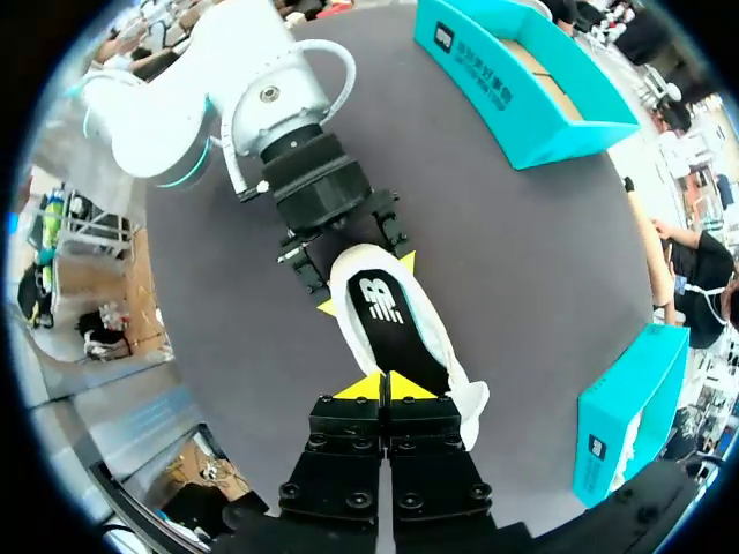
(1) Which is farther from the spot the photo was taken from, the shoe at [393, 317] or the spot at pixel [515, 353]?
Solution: spot at pixel [515, 353]
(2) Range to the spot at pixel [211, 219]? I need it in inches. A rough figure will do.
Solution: 12
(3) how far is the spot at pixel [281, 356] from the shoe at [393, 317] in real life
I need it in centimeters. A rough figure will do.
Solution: 17
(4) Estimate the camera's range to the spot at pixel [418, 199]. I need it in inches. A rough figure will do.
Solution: 12
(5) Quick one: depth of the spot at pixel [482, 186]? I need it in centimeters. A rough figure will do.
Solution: 31
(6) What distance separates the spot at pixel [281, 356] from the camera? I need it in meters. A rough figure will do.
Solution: 0.30
